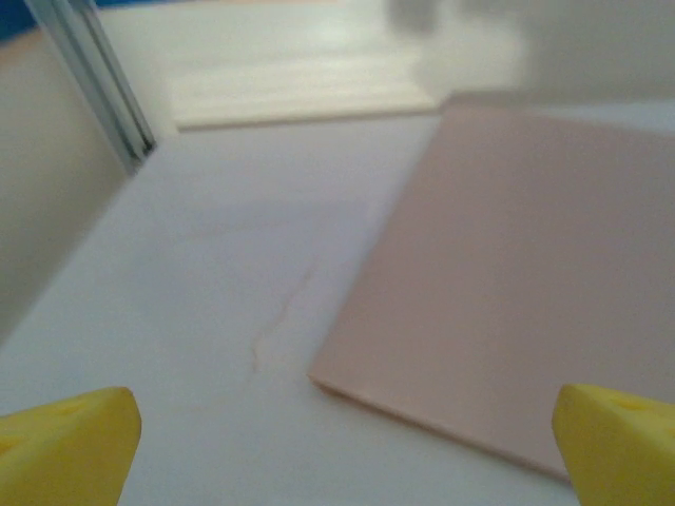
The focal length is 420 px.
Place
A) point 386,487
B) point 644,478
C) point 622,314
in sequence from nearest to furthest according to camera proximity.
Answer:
1. point 644,478
2. point 386,487
3. point 622,314

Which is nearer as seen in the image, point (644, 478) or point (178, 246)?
point (644, 478)

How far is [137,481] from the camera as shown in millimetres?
204

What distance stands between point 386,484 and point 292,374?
0.252ft

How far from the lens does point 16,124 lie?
358 mm

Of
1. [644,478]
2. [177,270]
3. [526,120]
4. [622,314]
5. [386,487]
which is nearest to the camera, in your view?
[644,478]

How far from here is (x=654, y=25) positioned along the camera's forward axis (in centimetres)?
37.2

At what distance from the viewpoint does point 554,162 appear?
0.348m

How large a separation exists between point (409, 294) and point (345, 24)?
0.934ft

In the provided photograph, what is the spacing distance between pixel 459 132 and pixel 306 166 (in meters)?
0.152

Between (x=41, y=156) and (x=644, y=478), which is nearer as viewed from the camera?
(x=644, y=478)

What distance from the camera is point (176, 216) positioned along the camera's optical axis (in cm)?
36.2

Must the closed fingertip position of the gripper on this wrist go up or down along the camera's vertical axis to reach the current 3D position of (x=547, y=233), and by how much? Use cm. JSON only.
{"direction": "up", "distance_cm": 4.8}

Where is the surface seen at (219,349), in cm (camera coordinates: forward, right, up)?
(25.5, -7.3, -6.0)

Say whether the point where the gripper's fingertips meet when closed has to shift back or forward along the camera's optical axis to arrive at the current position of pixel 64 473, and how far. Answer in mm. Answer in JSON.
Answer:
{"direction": "back", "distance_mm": 22}

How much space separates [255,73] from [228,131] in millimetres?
70

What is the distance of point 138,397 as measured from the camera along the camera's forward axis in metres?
0.237

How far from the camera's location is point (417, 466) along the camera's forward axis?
0.192m

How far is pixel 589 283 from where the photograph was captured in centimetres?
25.4

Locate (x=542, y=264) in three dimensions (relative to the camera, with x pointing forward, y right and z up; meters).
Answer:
(0.270, 0.134, -0.008)

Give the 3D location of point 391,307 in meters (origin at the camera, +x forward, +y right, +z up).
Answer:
(0.261, 0.034, -0.035)

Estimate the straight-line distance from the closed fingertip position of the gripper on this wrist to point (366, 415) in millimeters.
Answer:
130

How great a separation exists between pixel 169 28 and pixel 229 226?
23.6 cm

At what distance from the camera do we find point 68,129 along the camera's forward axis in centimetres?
41.2

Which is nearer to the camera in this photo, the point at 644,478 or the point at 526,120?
the point at 644,478

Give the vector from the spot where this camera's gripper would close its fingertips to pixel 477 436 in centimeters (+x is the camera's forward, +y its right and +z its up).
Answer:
(10.5, 6.5, -5.4)
